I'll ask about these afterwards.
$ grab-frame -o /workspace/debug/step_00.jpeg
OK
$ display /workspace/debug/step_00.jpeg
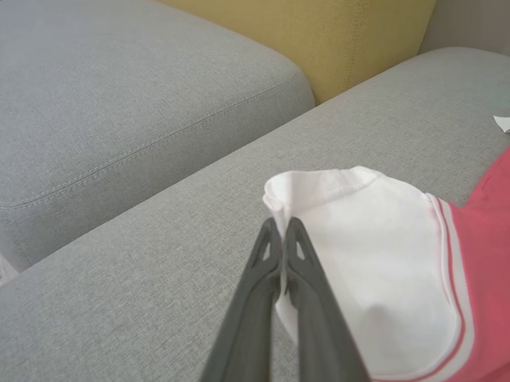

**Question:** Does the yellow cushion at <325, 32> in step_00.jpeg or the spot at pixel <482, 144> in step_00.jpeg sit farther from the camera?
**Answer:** The yellow cushion at <325, 32> in step_00.jpeg

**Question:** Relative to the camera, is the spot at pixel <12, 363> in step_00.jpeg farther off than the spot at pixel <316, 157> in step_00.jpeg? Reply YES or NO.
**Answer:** NO

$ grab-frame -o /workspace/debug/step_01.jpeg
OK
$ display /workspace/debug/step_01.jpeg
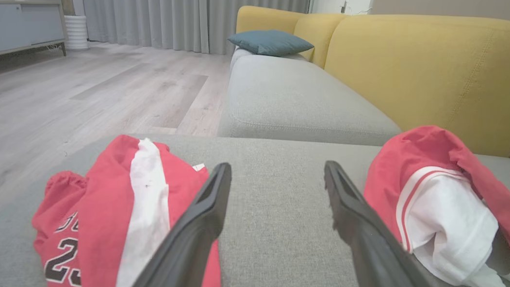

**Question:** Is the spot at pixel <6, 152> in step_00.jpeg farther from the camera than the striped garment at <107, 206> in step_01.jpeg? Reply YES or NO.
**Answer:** YES

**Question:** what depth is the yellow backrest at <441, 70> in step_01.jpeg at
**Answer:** 61.2 cm

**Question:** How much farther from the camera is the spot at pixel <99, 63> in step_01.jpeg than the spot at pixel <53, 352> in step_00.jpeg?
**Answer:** 218.5 cm

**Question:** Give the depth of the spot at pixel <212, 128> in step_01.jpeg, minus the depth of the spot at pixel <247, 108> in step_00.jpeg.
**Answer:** 88.9 cm

